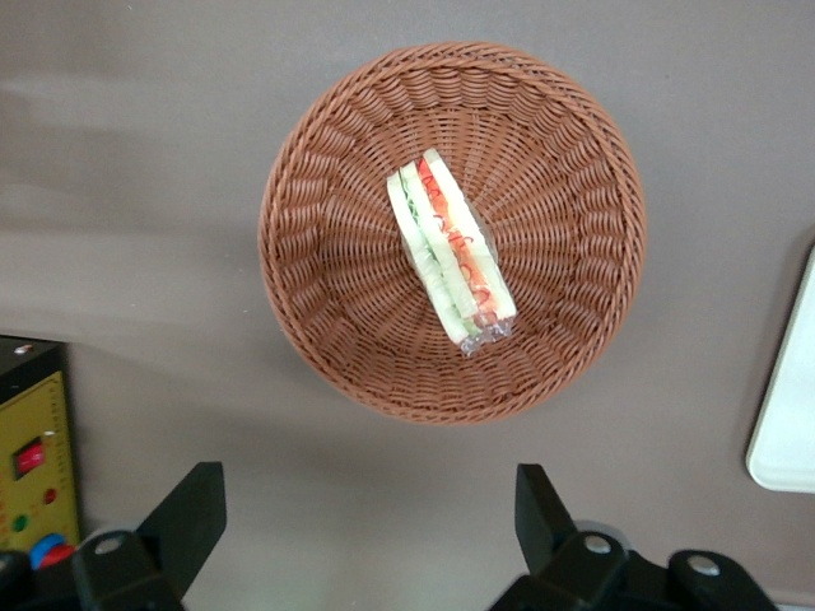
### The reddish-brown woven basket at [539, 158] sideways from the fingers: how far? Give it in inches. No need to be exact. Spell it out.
right five inches

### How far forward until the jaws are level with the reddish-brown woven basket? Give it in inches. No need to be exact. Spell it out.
ten inches

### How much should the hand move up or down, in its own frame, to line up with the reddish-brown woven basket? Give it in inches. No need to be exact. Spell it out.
up five inches

